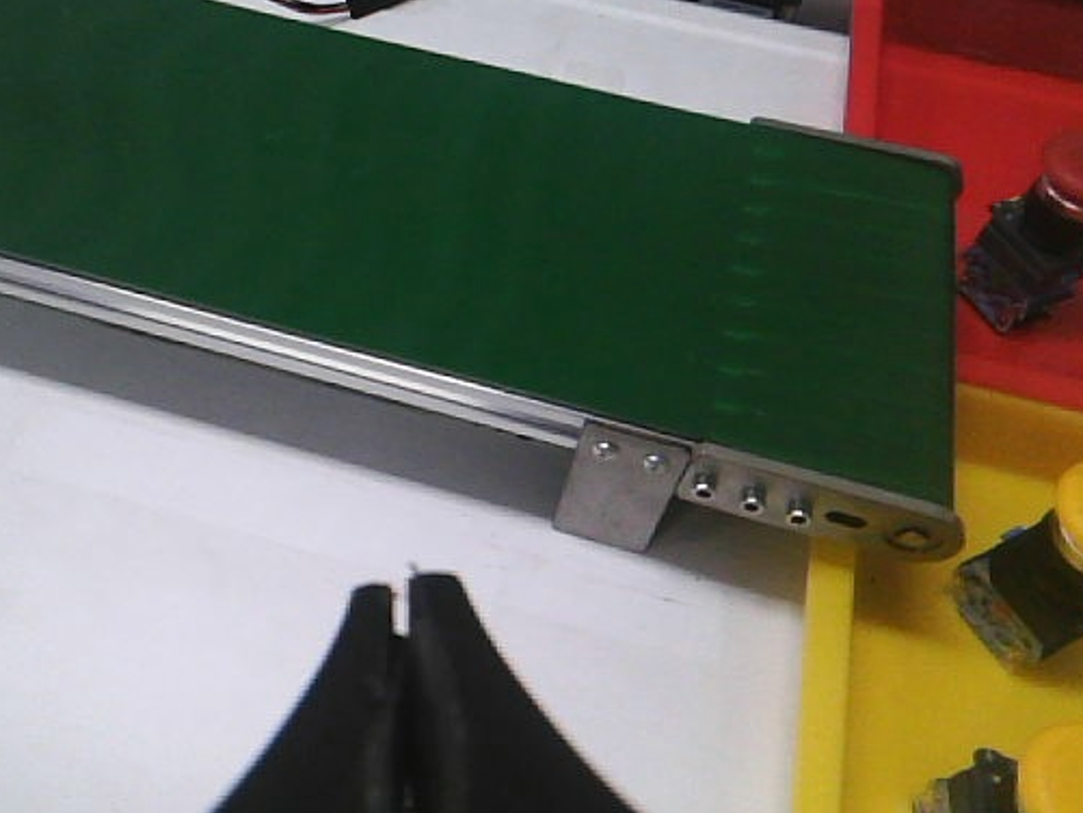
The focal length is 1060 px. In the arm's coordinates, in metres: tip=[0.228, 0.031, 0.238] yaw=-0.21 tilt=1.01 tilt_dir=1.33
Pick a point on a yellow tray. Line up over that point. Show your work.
Yellow tray: at (891, 744)
Going straight down, the gripper lands: below the picture
Gap right in the picture: about 0.160 m
Gap up in the picture: about 0.067 m
Picture right, in the arm's axes = (cos(yaw), sin(yaw)) = (cos(-0.21), sin(-0.21)) = (0.978, -0.208)
Picture up, in the arm's axes = (-sin(yaw), cos(yaw)) = (0.208, 0.978)
Move = gap right * picture right + gap up * picture up = 0.160 * (0.978, -0.208) + 0.067 * (0.208, 0.978) = (0.170, 0.032) m
New position = tip + move = (0.228, 0.031) + (0.170, 0.032) = (0.398, 0.063) m
Length of the move = sqrt(0.170^2 + 0.032^2) = 0.173 m
Lined up before the move (within 0.02 m)? 0.173 >= 0.02, so no
